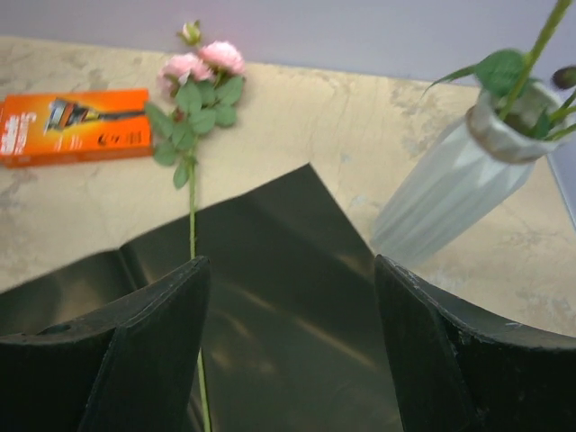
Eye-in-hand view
- If I wanted my jaws lined up with the orange box near (63,128), how far would I slide sideways (cm)? Just the number. Count right as positive.
= -29.5
- Left of the end effector or right of it, where's the vase?
= right
- Is the green leafy flower stem near (204,103) left or right of the robot hand?
= left
- Distance of the orange box near (63,128) from the lens (cm)? Just the number.
= 44.7
- Please find the distance between the black sheet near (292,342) and the gripper's fingertips. (Unit: cm) Just the number.
= 26.2
